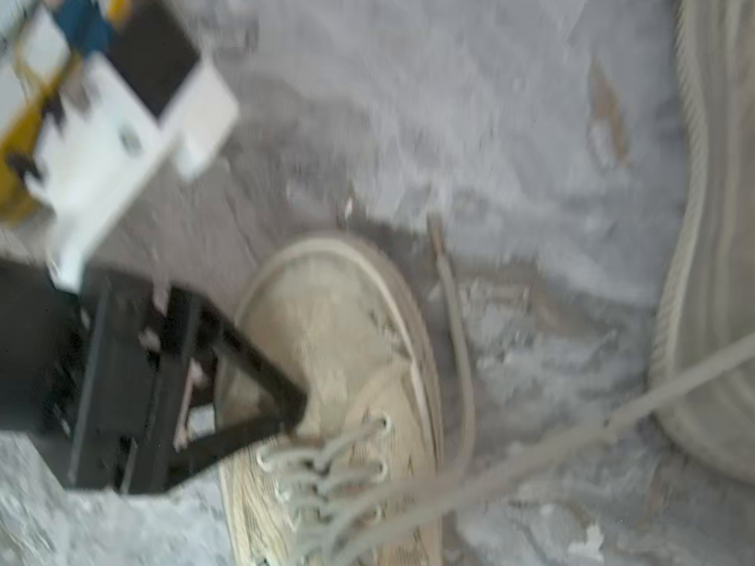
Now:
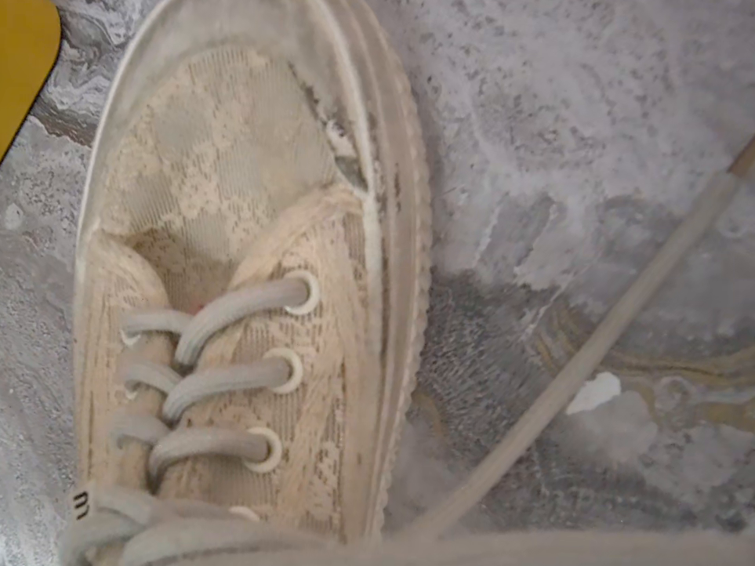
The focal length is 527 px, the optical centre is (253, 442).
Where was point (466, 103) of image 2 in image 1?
[392, 138]
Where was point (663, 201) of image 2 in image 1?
[482, 199]
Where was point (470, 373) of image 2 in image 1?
hidden
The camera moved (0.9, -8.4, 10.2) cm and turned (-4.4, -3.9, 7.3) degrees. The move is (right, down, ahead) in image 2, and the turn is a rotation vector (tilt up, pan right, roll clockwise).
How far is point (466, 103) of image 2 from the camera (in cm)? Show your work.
In image 1: (392, 138)
Lens distortion: small, but non-square pixels can throw off triangulation
Estimated depth ≈ 14.4 cm
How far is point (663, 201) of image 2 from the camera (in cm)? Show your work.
In image 1: (482, 199)
Lens distortion: small, but non-square pixels can throw off triangulation
Estimated depth ≈ 12.5 cm
